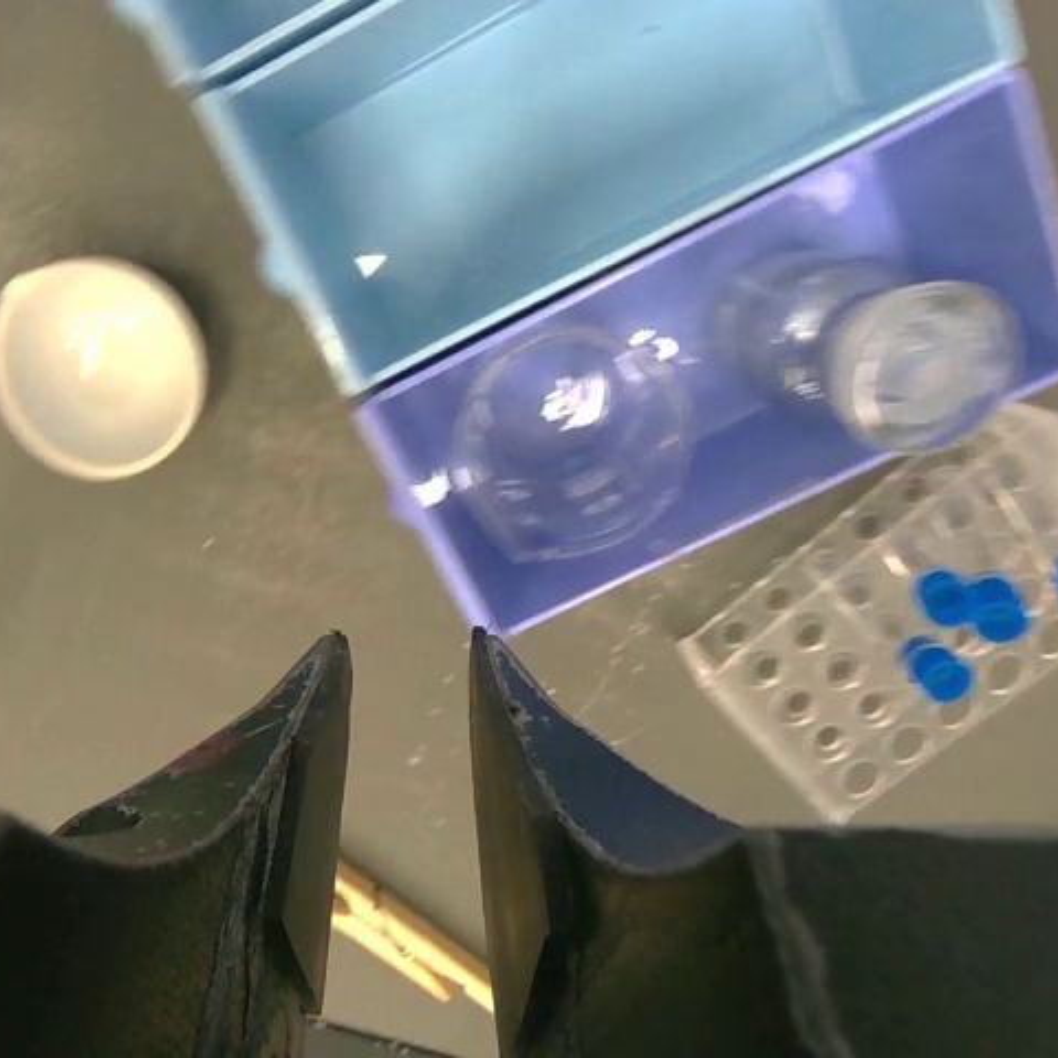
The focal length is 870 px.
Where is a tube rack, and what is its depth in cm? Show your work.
Location: (829, 682)
Edge pixels: (853, 506), (998, 713)
Span in the image = sqrt((998 - 853)^2 + (713 - 506)^2) = 253 px
Real span: about 8.5 cm
Distance from the camera = focal length * real span / span in the image = 870 * 8.5 / 253 = 29.2 cm
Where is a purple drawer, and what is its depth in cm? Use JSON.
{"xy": [699, 530], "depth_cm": 22.7}
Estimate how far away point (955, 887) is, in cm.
3.3
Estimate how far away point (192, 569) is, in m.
0.304
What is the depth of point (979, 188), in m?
0.218
